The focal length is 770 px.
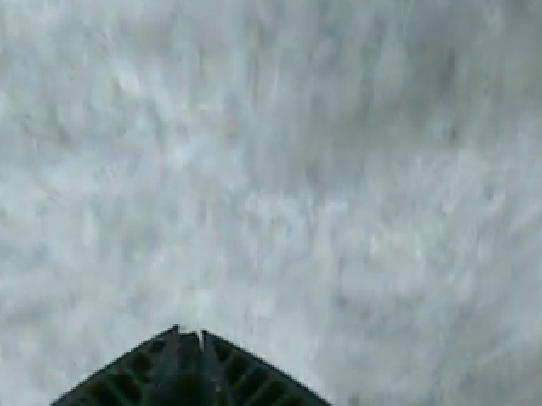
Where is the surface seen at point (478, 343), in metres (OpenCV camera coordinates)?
(0.043, 0.029, 0.160)

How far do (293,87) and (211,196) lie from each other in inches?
1.03

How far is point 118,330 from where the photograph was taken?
161 mm

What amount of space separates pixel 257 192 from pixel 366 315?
36 mm

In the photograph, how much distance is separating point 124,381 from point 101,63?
5.4cm

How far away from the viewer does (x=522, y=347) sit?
16.0 cm

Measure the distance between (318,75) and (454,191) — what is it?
3.4 cm

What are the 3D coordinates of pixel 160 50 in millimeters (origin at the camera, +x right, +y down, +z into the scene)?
(-19, -26, 131)

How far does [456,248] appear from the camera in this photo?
149 mm

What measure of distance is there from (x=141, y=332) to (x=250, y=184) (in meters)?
0.042

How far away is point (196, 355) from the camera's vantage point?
0.411 ft

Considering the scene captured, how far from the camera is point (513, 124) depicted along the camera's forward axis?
0.137 meters

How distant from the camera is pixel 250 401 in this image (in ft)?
0.366

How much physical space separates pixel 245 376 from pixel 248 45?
55 millimetres

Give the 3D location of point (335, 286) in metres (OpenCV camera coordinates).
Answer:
(0.013, 0.017, 0.154)

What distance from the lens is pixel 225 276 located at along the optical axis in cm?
15.4

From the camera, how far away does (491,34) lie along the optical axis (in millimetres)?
129

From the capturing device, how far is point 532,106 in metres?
0.135
